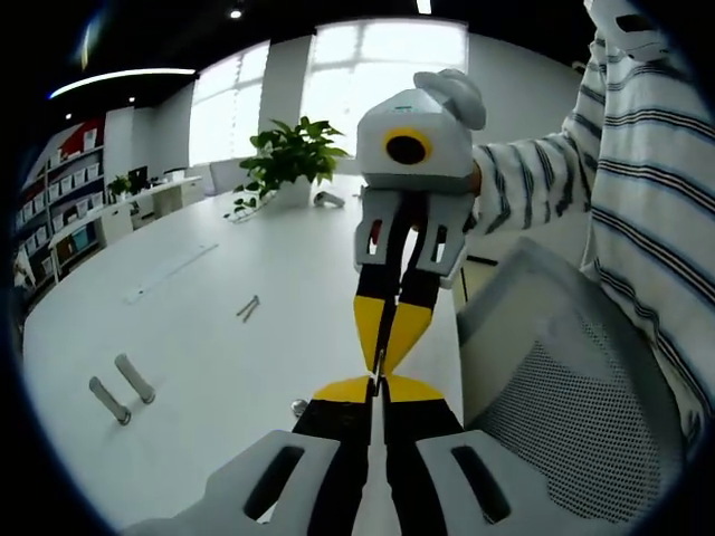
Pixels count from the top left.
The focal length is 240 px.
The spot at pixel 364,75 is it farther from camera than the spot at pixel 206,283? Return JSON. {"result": true}
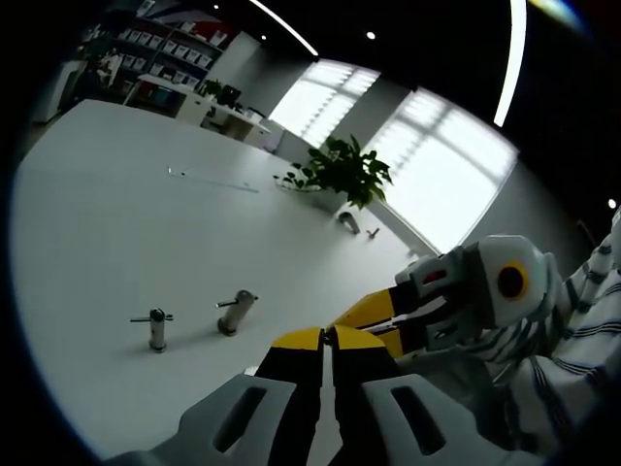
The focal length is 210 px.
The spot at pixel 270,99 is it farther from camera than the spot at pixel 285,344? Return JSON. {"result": true}
